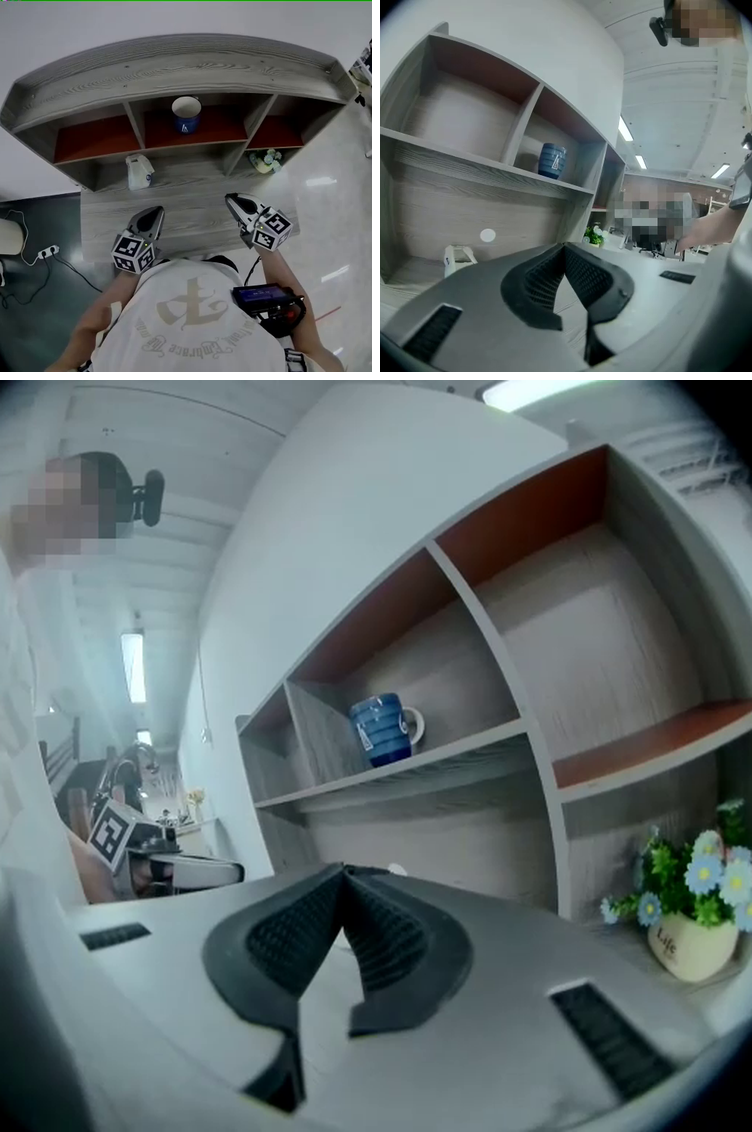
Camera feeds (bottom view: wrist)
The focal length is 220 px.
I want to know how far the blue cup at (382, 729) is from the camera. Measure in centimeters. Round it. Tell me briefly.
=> Measured from the camera, the blue cup at (382, 729) is 30 centimeters away.
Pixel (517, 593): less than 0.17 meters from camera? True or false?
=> False
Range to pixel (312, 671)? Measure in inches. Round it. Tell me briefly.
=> The camera is separated from pixel (312, 671) by 15 inches.
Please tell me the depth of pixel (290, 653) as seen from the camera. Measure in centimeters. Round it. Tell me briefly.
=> Pixel (290, 653) appears at a camera distance of 59 centimeters.
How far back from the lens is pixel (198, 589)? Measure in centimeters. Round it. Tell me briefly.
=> In this image, the depth of pixel (198, 589) is roughly 123 centimeters.
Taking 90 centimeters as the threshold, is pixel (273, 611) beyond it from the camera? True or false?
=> False
